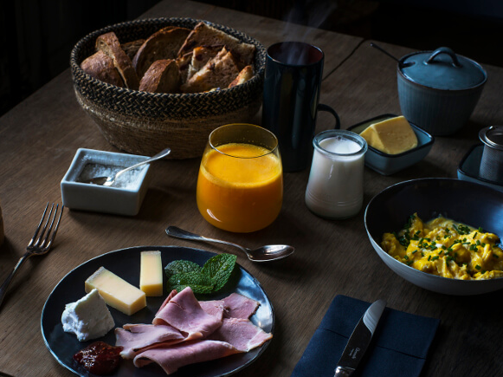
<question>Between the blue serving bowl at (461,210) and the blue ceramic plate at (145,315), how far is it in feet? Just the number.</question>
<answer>1.4</answer>
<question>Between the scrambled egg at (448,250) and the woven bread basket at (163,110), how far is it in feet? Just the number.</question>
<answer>1.3</answer>
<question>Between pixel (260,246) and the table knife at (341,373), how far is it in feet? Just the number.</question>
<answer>0.8</answer>
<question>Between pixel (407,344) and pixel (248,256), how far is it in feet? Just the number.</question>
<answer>0.8</answer>
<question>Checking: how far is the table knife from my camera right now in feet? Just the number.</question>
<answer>3.4</answer>
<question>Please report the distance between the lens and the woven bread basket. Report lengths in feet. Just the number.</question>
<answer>4.2</answer>
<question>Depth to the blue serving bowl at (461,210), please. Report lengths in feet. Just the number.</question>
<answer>4.1</answer>
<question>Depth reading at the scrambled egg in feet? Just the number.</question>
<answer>3.8</answer>
